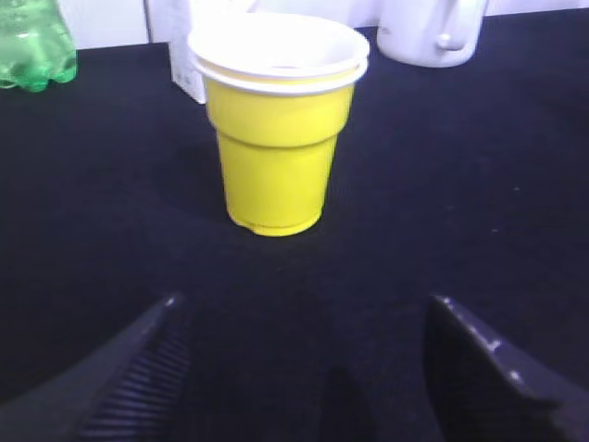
Query: cup visible?
Result: yes
